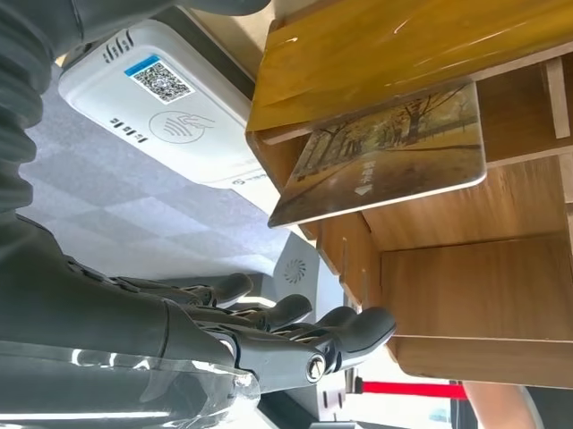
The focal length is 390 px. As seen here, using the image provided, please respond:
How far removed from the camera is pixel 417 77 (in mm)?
112

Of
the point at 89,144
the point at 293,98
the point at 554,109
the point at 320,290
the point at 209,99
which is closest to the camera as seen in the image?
the point at 554,109

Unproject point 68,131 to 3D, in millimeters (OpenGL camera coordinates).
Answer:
(-955, 363, -1697)

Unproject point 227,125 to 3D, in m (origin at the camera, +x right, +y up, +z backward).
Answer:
(-0.031, 0.047, -0.205)

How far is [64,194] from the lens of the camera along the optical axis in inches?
93.05

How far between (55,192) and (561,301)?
265.2 centimetres

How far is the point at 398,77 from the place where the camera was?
4.57 inches

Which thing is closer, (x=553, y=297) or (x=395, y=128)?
(x=395, y=128)

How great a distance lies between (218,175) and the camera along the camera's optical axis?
25.3cm

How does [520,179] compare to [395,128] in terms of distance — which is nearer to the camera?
[395,128]

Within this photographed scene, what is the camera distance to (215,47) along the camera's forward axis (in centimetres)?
18.4

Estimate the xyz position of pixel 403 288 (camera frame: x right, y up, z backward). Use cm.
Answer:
(6.6, -4.2, -21.7)

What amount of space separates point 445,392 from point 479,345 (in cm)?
142.9

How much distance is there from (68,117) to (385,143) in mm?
1790

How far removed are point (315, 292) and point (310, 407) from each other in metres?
0.361

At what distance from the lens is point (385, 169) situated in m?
0.093

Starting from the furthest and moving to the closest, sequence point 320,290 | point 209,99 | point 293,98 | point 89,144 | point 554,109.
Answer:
point 89,144
point 320,290
point 209,99
point 293,98
point 554,109

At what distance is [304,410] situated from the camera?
1165 millimetres

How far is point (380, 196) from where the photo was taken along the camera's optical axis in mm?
86

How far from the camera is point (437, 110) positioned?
0.102 meters

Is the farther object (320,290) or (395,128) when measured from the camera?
(320,290)

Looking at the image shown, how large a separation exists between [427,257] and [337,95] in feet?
0.414

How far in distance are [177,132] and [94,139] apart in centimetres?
174.6
